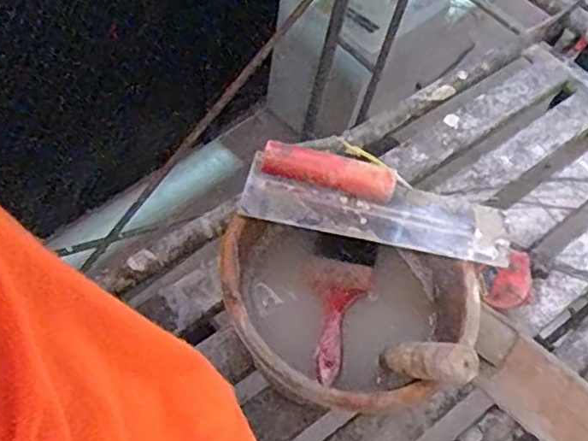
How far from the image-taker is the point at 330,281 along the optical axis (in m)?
0.75

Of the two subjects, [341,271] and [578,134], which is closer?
[341,271]

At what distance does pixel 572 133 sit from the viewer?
3.585ft

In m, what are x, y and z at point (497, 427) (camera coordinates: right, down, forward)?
(0.255, 0.261, 0.805)

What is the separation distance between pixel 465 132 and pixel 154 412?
2.975 feet

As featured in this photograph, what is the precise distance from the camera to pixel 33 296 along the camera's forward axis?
209 millimetres

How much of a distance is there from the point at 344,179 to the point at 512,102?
607mm

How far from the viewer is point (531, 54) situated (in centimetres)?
121.7

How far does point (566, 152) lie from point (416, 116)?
0.828ft

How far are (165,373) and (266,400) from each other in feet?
1.78

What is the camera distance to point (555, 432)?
0.79 m

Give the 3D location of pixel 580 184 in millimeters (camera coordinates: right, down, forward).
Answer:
(462, -59, 1041)

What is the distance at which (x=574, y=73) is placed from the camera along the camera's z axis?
121.6cm

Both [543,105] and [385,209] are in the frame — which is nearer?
[385,209]

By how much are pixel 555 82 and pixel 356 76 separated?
0.98m

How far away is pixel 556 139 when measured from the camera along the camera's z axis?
3.560 feet

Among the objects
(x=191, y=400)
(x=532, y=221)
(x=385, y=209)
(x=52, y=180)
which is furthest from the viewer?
(x=532, y=221)

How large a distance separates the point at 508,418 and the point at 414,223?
30.6 centimetres

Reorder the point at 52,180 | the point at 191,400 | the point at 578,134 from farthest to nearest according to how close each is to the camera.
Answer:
1. the point at 578,134
2. the point at 52,180
3. the point at 191,400

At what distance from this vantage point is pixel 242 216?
687 mm

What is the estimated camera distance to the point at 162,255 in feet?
2.90

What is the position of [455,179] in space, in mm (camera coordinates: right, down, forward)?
(258, -67, 1021)

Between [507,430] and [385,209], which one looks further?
[507,430]
